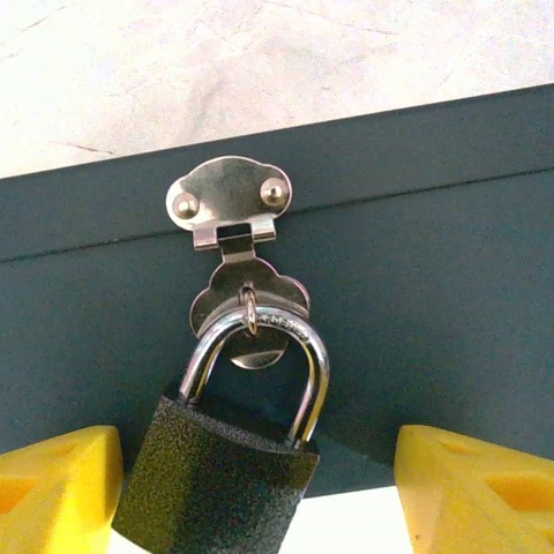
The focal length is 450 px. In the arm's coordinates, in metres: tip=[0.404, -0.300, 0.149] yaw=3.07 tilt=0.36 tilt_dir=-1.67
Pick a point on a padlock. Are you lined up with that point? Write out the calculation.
Padlock: pixel (222, 476)
Where the gripper would land: (259, 449)
Offset right in the image ≈ -0.007 m
Offset up in the image ≈ 0.001 m
Image right, in the arm's axes = (cos(yaw), sin(yaw)) = (cos(3.07), sin(3.07)) = (-0.997, 0.072)
Image up, in the arm's axes = (-sin(yaw), cos(yaw)) = (-0.072, -0.997)
Move = offset right * image right + offset up * image up = -0.007 * (-0.997, 0.072) + 0.001 * (-0.072, -0.997) = (0.007, -0.002) m
New position = tip + move = (0.404, -0.300) + (0.007, -0.002) = (0.411, -0.302) m
Length of the move = sqrt(0.007^2 + (-0.002)^2) = 0.007 m
Lined up (within 0.02 m)? 0.007 < 0.02, so yes
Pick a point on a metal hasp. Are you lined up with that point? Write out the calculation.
Metal hasp: pixel (233, 208)
Where the gripper would land: (259, 449)
Offset right in the image ≈ -0.005 m
Offset up in the image ≈ 0.049 m
Image right, in the arm's axes = (cos(yaw), sin(yaw)) = (cos(3.07), sin(3.07)) = (-0.997, 0.072)
Image up, in the arm's axes = (-sin(yaw), cos(yaw)) = (-0.072, -0.997)
Move = offset right * image right + offset up * image up = -0.005 * (-0.997, 0.072) + 0.049 * (-0.072, -0.997) = (0.001, -0.049) m
New position = tip + move = (0.404, -0.300) + (0.001, -0.049) = (0.405, -0.349) m
Length of the move = sqrt(0.001^2 + (-0.049)^2) = 0.049 m
Lined up (within 0.02 m)? 0.049 >= 0.02, so no
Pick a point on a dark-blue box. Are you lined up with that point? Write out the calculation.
Dark-blue box: pixel (470, 290)
Where the gripper would land: (259, 449)
Offset right in the image ≈ 0.044 m
Offset up in the image ≈ 0.031 m
Image right, in the arm's axes = (cos(yaw), sin(yaw)) = (cos(3.07), sin(3.07)) = (-0.997, 0.072)
Image up, in the arm's axes = (-sin(yaw), cos(yaw)) = (-0.072, -0.997)
Move = offset right * image right + offset up * image up = 0.044 * (-0.997, 0.072) + 0.031 * (-0.072, -0.997) = (-0.046, -0.028) m
New position = tip + move = (0.404, -0.300) + (-0.046, -0.028) = (0.358, -0.328) m
Length of the move = sqrt((-0.046)^2 + (-0.028)^2) = 0.054 m
Lined up (within 0.02 m)? 0.054 >= 0.02, so no
